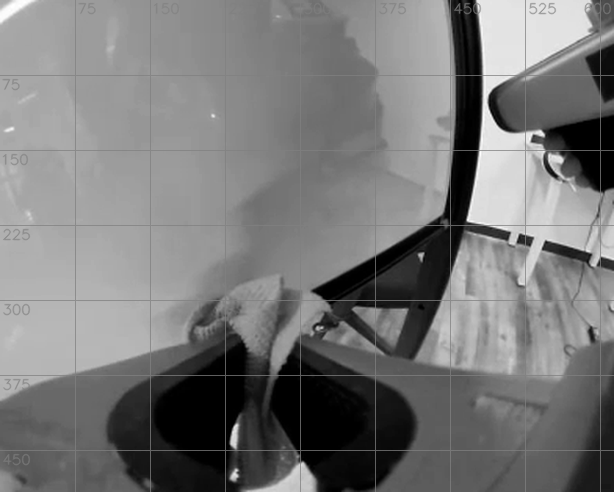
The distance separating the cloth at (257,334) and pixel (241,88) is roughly 11.3 centimetres.
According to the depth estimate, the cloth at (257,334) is 9.9 centimetres from the camera.
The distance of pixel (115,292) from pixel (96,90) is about 9.8 centimetres.
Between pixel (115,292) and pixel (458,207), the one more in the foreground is pixel (115,292).
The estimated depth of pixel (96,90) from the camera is 4.7 centimetres.
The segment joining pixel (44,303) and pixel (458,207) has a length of 32.3 centimetres.
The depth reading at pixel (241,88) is 9.3 centimetres.
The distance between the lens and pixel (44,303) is 6.0 centimetres.
